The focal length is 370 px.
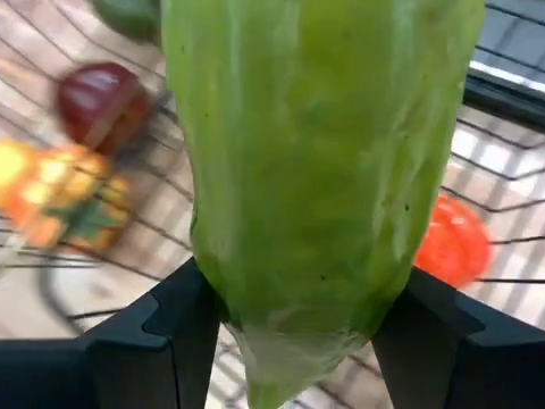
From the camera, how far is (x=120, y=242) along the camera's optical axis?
12.22 inches

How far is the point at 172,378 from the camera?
61 mm

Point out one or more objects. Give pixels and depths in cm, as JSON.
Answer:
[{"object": "green pepper", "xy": [316, 170], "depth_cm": 5.8}]

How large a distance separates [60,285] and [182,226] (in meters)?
0.115

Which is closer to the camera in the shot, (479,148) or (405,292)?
(405,292)

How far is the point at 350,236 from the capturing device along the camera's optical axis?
0.211ft

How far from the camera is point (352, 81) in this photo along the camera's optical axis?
51mm

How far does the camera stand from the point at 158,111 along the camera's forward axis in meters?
0.317

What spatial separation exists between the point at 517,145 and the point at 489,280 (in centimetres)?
10.6

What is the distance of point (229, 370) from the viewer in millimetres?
267

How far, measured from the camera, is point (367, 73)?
5.1 centimetres

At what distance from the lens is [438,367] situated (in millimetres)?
67

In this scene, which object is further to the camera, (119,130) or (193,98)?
(119,130)

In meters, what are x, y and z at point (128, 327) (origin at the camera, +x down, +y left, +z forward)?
(0.020, 0.024, 0.061)

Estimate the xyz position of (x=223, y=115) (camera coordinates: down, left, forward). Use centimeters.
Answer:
(-1.4, 0.8, 5.8)

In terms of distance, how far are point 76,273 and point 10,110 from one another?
0.200m

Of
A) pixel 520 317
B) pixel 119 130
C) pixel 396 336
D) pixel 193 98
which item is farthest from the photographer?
pixel 119 130
